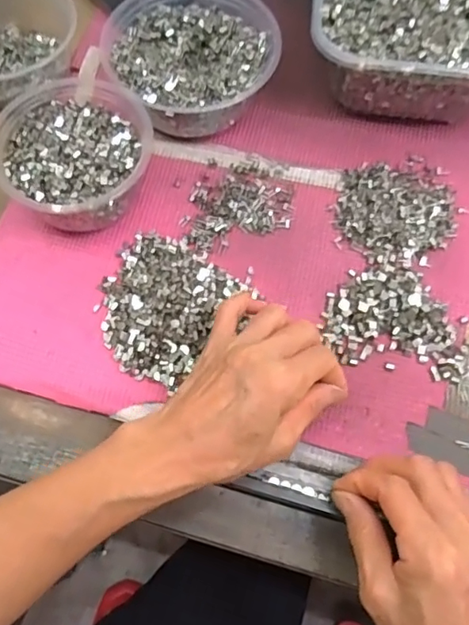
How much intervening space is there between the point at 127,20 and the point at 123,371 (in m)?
0.285

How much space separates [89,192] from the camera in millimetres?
388

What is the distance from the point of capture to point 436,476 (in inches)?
11.98

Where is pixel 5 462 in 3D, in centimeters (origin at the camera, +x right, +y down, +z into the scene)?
(-15.9, 10.4, 36.6)

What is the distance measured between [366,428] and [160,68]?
312mm

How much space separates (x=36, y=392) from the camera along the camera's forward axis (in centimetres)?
37.9

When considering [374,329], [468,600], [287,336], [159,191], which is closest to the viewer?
[468,600]

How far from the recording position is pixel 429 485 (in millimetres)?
299

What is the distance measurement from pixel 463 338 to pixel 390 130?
0.190 m

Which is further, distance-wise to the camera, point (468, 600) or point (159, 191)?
point (159, 191)

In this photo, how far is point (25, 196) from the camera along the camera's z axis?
15.10 inches

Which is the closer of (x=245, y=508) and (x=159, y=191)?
(x=245, y=508)

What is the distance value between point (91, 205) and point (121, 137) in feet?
0.204

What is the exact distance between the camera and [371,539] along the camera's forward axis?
0.301 metres

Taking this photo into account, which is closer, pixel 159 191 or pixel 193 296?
pixel 193 296

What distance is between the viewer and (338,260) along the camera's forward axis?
0.425 m

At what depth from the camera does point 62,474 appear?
304 millimetres

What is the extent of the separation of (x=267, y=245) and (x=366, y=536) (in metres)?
0.222

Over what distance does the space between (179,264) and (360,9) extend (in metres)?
0.251

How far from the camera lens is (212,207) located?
1.436 feet

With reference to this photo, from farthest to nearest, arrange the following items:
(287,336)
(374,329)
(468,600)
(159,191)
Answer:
(159,191), (374,329), (287,336), (468,600)

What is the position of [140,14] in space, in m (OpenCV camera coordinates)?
(-0.077, -0.241, 0.454)

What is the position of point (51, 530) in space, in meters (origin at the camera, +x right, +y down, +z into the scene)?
(-0.099, 0.118, 0.287)
